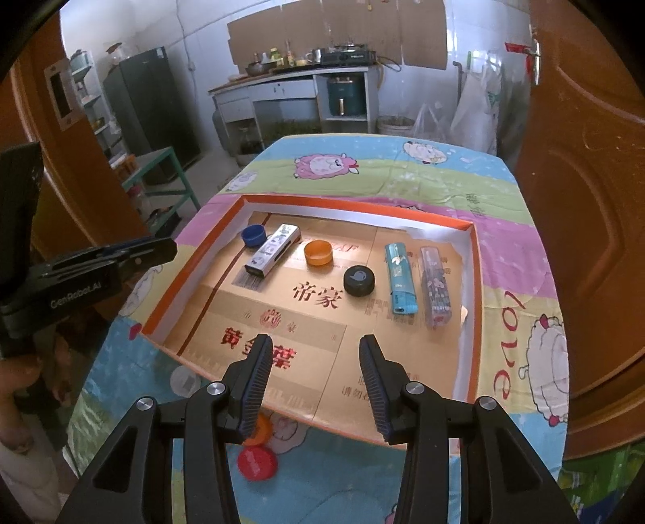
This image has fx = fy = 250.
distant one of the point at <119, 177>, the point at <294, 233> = point at <119, 177>
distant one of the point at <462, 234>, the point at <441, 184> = point at <441, 184>
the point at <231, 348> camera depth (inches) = 8.5
